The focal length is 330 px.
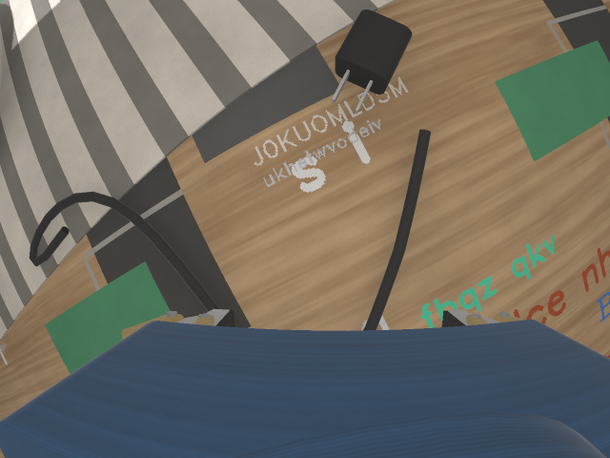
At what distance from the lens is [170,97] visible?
6.89 inches

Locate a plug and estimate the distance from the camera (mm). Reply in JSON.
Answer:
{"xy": [371, 53], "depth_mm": 141}

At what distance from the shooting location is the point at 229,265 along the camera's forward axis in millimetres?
180

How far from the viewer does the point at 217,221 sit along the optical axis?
0.18 meters

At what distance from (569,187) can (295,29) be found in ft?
0.64

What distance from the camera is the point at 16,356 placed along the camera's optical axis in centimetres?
20.2

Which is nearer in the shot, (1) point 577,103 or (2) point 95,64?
(1) point 577,103

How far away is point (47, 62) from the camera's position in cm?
18.1

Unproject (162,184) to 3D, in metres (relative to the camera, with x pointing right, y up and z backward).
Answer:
(-0.083, 0.026, -0.181)

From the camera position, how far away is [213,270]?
0.18 m

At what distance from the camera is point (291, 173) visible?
0.573ft

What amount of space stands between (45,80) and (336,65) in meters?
0.22

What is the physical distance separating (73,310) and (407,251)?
0.740 feet

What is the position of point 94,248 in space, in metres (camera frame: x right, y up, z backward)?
(-0.138, -0.013, -0.187)

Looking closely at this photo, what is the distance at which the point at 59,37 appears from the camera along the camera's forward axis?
0.18 m

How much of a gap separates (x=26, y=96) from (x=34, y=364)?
221 mm
